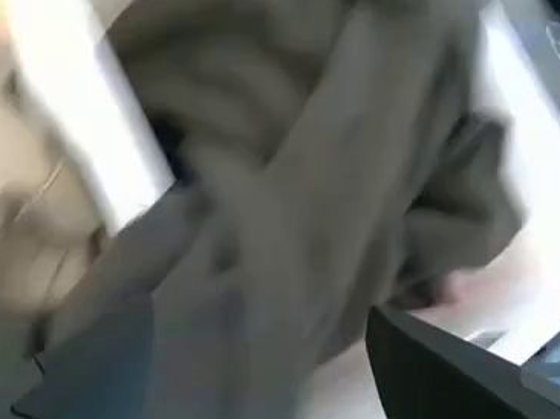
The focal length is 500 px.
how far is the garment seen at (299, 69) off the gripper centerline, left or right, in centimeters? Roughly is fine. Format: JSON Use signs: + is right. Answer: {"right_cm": 4}
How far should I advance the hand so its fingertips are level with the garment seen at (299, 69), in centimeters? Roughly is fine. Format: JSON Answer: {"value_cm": 24}
